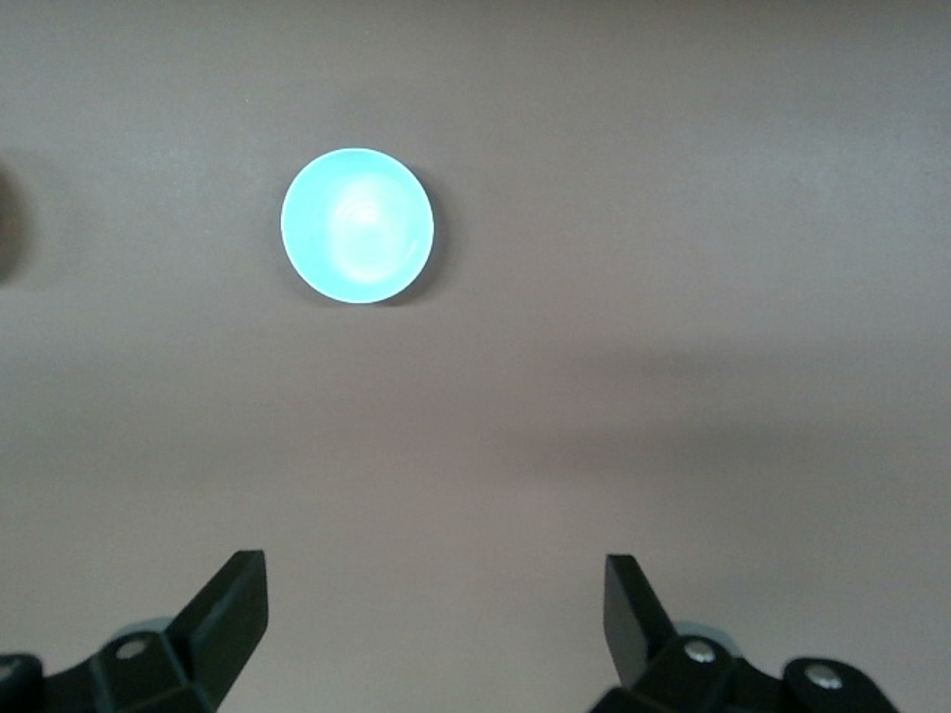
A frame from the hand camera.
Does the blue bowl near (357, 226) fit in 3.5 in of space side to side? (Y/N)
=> N.
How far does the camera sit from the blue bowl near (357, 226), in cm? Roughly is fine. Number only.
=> 49
